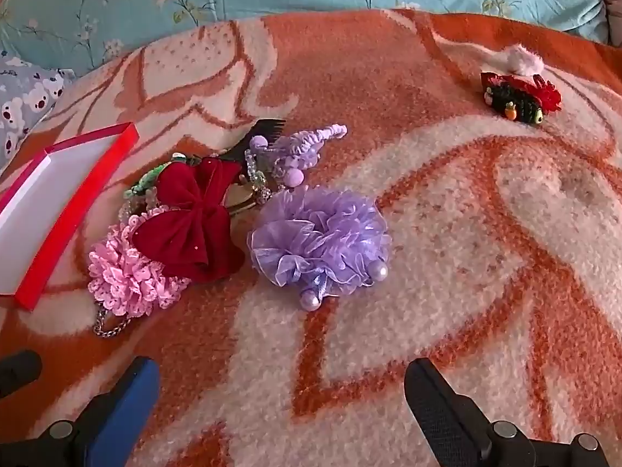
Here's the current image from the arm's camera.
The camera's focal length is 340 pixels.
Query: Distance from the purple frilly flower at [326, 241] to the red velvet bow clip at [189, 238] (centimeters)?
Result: 10.3
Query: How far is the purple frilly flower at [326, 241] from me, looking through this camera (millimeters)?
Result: 178
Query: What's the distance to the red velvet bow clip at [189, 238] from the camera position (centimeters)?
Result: 23.0
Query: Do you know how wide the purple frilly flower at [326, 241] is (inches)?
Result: 3.0
